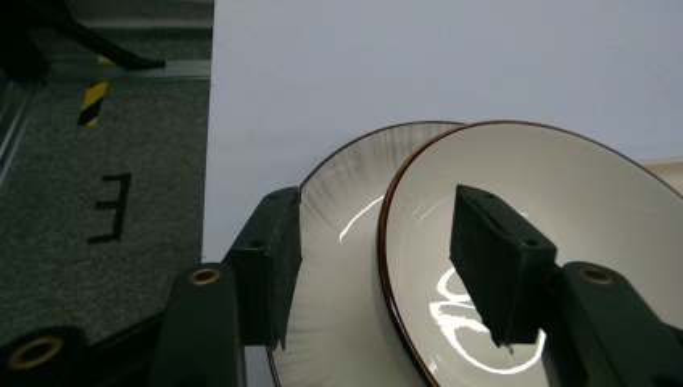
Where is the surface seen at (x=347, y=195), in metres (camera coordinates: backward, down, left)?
(-0.175, 0.001, -0.003)

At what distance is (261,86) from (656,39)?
0.367 metres

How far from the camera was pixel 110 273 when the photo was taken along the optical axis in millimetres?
749

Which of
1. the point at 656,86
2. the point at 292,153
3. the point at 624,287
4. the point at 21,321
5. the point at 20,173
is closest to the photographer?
the point at 624,287

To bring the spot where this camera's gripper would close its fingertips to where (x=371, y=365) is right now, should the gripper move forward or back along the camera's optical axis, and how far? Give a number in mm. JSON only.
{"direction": "forward", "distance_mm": 30}

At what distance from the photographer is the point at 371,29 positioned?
11.34 inches

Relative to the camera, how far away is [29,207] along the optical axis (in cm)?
81.4

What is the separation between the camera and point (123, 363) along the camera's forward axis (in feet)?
0.201

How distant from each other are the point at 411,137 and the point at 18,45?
4.124 ft

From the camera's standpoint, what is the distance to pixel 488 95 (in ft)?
0.839

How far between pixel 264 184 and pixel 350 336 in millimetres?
92

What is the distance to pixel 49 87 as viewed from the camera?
1.021 metres

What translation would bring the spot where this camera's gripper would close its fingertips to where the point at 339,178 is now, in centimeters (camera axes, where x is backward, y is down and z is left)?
(-5.7, -1.5, 1.1)

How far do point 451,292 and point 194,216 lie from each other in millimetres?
791

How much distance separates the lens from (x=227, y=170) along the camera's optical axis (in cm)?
19.6

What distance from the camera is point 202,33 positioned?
3.986 ft

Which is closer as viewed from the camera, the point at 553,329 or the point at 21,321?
the point at 553,329

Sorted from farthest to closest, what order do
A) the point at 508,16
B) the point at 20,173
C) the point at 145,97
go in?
the point at 145,97, the point at 20,173, the point at 508,16

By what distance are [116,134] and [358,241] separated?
1.012 meters

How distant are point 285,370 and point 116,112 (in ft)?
3.615

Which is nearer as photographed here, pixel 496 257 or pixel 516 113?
pixel 496 257

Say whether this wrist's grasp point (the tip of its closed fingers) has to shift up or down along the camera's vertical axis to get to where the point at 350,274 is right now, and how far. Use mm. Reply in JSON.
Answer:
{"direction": "down", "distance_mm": 30}

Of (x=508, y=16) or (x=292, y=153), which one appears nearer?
(x=292, y=153)

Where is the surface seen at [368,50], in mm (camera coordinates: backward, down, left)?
(-271, -111, -20)

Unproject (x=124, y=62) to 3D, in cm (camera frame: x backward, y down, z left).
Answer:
(-106.1, -40.3, 66.4)

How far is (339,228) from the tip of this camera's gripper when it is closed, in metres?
0.060

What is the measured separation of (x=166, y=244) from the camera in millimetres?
794
